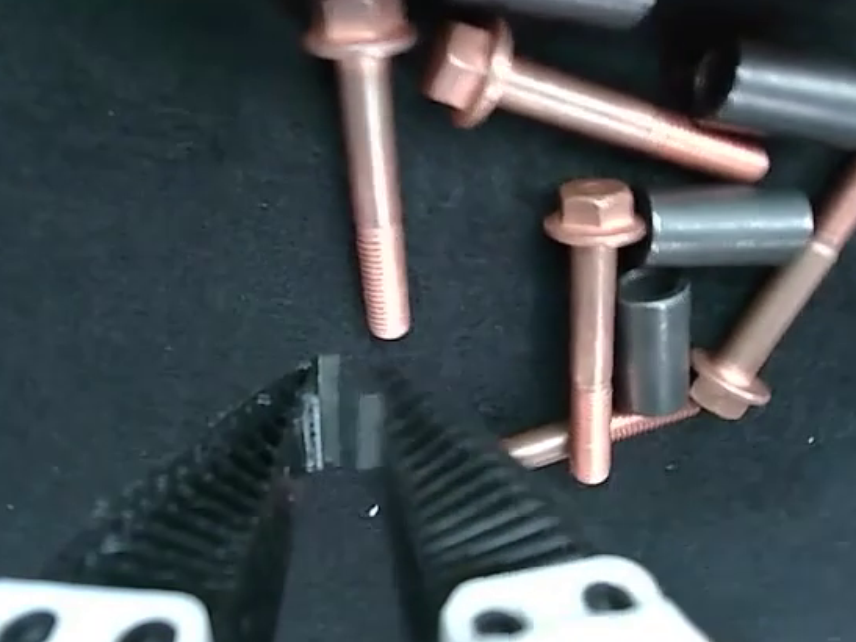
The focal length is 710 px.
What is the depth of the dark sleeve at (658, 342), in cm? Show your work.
True size ~ 1.5 cm
Edge pixels: (615, 342), (689, 342)
Size in pixels = 689 - 615 = 74 px
Depth = focal length * true size / size in pixels = 710 * 1.5 / 74 = 14.4 cm
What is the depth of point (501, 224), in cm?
15.3
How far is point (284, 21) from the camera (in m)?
0.133
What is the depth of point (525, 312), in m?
0.162
